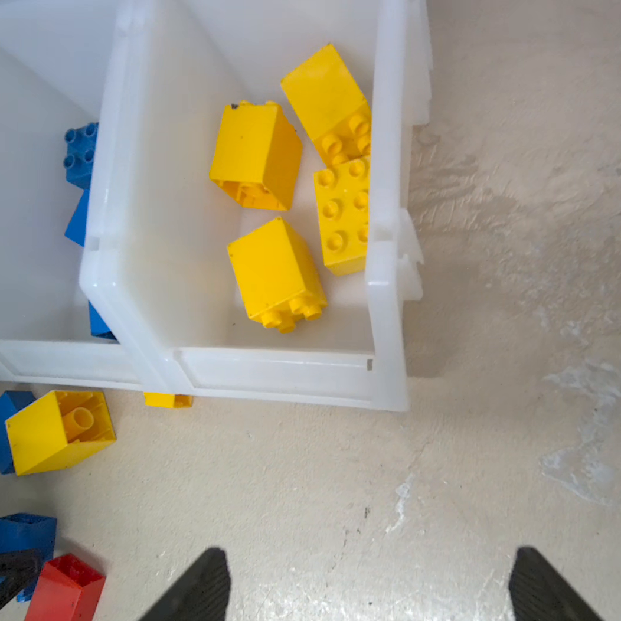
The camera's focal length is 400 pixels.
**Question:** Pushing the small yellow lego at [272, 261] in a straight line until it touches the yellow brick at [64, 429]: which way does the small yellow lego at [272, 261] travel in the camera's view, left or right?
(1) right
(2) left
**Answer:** (2) left

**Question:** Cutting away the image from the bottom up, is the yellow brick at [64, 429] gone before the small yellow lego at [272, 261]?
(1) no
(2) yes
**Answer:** (2) yes

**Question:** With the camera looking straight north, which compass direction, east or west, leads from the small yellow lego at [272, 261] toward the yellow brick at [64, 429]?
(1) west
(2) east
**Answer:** (1) west

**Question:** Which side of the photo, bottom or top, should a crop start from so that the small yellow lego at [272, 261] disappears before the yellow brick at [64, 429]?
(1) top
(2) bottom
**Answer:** (1) top

